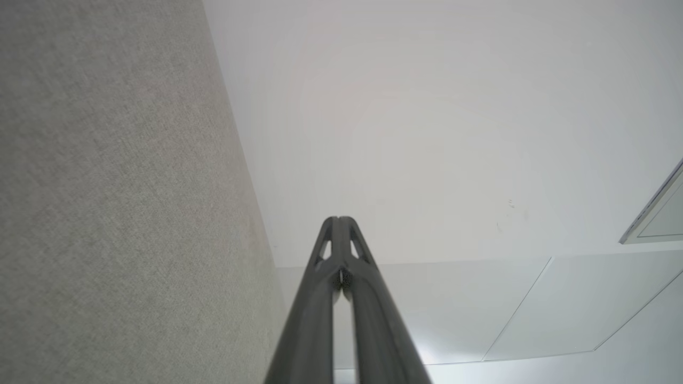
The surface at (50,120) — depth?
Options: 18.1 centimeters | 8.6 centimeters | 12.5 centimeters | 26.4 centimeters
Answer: 12.5 centimeters
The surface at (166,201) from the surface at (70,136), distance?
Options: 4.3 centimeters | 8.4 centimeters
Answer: 8.4 centimeters
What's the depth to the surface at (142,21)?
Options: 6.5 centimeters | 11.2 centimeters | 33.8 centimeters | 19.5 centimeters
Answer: 19.5 centimeters
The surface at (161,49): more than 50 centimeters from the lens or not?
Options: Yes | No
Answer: No
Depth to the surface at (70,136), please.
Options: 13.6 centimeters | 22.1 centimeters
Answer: 13.6 centimeters
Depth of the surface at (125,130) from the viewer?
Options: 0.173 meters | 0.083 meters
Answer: 0.173 meters
